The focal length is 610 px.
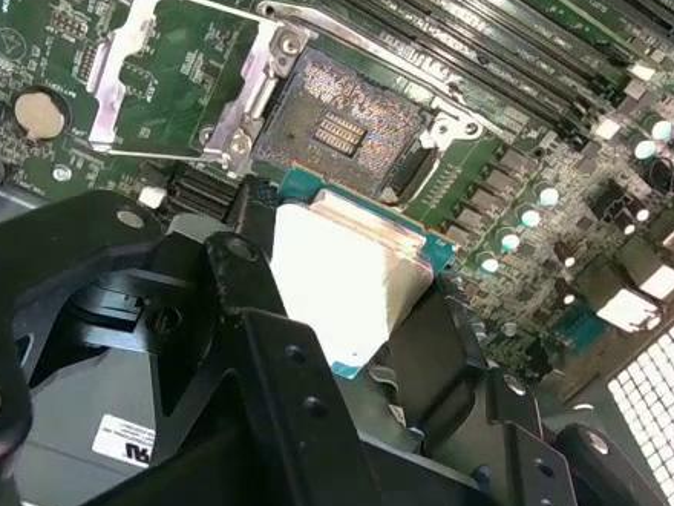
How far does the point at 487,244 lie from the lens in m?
0.29

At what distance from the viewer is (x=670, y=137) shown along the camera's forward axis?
26.3 cm

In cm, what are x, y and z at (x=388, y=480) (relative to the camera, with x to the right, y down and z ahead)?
(0.7, 3.1, 8.3)

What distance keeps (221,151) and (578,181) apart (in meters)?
0.16

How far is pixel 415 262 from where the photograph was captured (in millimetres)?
146

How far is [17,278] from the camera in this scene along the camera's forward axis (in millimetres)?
76

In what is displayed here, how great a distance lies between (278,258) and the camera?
14.3cm

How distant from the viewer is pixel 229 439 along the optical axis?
0.246ft

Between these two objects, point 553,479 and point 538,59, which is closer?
point 553,479

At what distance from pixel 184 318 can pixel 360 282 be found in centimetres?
5.3

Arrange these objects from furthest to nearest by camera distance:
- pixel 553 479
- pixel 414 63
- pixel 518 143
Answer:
pixel 518 143, pixel 414 63, pixel 553 479

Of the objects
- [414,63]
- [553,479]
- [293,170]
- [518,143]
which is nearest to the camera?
[553,479]

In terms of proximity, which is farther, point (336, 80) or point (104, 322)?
point (336, 80)

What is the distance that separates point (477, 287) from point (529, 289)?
0.085 ft

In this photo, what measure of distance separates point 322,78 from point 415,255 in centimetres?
12.2

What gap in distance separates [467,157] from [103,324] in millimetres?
200

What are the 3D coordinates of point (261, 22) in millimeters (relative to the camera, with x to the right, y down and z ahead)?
(-29, -87, 233)

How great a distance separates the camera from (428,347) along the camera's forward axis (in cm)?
14.1

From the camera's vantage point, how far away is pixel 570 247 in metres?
0.29

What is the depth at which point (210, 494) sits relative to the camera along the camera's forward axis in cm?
6.6

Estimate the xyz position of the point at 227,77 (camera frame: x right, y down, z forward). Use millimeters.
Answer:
(-44, -70, 247)

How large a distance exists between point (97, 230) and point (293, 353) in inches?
1.47

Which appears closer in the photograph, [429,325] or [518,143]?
[429,325]
